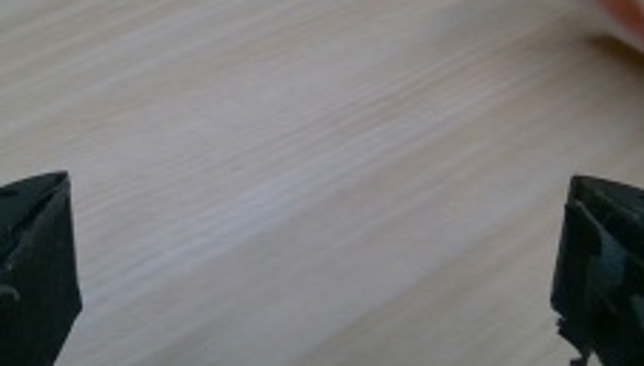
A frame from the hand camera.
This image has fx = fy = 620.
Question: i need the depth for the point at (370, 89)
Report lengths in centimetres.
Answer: 17.4 centimetres

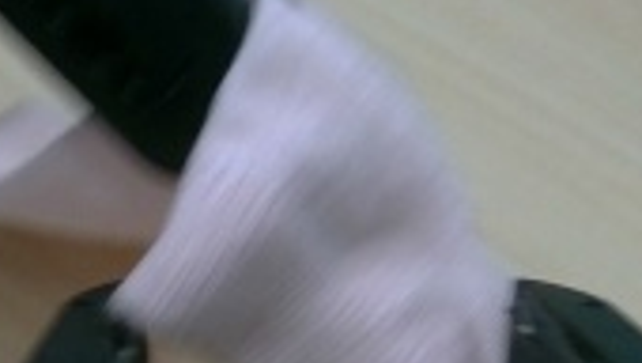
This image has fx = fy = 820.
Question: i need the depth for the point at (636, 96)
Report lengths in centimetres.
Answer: 28.8 centimetres

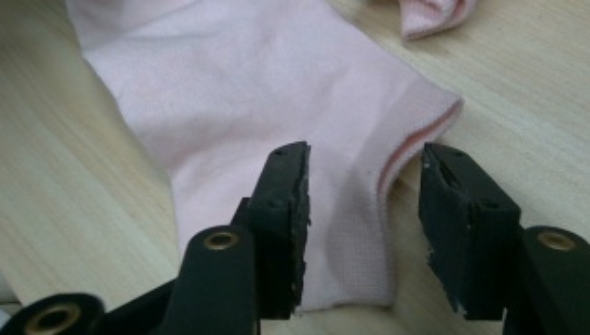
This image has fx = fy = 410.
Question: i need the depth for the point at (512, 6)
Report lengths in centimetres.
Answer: 12.5 centimetres

